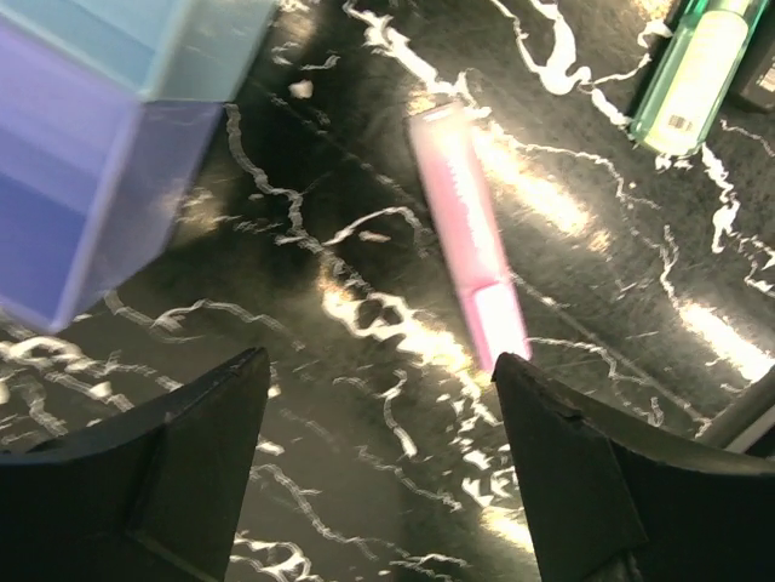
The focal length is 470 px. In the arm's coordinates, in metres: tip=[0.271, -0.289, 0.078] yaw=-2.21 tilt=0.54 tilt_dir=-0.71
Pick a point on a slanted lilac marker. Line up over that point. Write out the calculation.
Slanted lilac marker: pixel (451, 169)
Where the gripper would land: (378, 290)
Error right in the picture ≈ 0.027 m
Error up in the picture ≈ 0.054 m
Picture right, in the arm's axes = (cos(yaw), sin(yaw)) = (cos(-2.21), sin(-2.21)) = (-0.597, -0.803)
Picture up, in the arm's axes = (-sin(yaw), cos(yaw)) = (0.803, -0.597)
Move = error right × picture right + error up × picture up = 0.027 × (-0.597, -0.803) + 0.054 × (0.803, -0.597) = (0.027, -0.054) m
New position = tip + move = (0.271, -0.289) + (0.027, -0.054) = (0.298, -0.343) m
Distance to move = √(0.027² + (-0.054)²) = 0.060 m
Lined up before moving (within 0.02 m)? 0.060 ≥ 0.02, so no
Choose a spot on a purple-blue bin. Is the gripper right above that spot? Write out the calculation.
Purple-blue bin: pixel (109, 190)
Where the gripper would land: (378, 290)
Error right in the picture ≈ -0.078 m
Error up in the picture ≈ 0.050 m
Picture right, in the arm's axes = (cos(yaw), sin(yaw)) = (cos(-2.21), sin(-2.21)) = (-0.597, -0.803)
Picture up, in the arm's axes = (-sin(yaw), cos(yaw)) = (0.803, -0.597)
Move = error right × picture right + error up × picture up = -0.078 × (-0.597, -0.803) + 0.050 × (0.803, -0.597) = (0.087, 0.033) m
New position = tip + move = (0.271, -0.289) + (0.087, 0.033) = (0.358, -0.256) m
Distance to move = √(0.087² + 0.033²) = 0.093 m
Lined up (within 0.02 m)? 0.093 ≥ 0.02, so no
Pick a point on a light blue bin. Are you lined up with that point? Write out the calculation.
Light blue bin: pixel (167, 49)
Where the gripper would land: (378, 290)
Error right in the picture ≈ -0.057 m
Error up in the picture ≈ 0.086 m
Picture right, in the arm's axes = (cos(yaw), sin(yaw)) = (cos(-2.21), sin(-2.21)) = (-0.597, -0.803)
Picture up, in the arm's axes = (-sin(yaw), cos(yaw)) = (0.803, -0.597)
Move = error right × picture right + error up × picture up = -0.057 × (-0.597, -0.803) + 0.086 × (0.803, -0.597) = (0.103, -0.006) m
New position = tip + move = (0.271, -0.289) + (0.103, -0.006) = (0.374, -0.295) m
Distance to move = √(0.103² + (-0.006)²) = 0.103 m
Lined up (within 0.02 m)? 0.103 ≥ 0.02, so no
